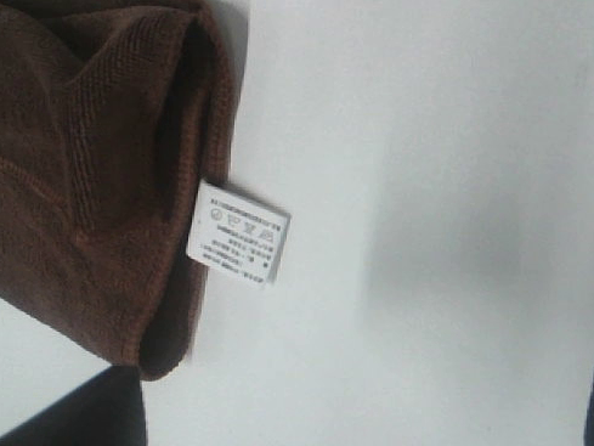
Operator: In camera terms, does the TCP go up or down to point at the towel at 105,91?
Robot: Up.
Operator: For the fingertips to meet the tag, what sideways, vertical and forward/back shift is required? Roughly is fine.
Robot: Left 37 mm / up 10 mm / forward 76 mm.
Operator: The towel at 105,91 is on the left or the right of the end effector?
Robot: Left.
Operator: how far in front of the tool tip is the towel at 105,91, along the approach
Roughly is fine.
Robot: About 66 mm.
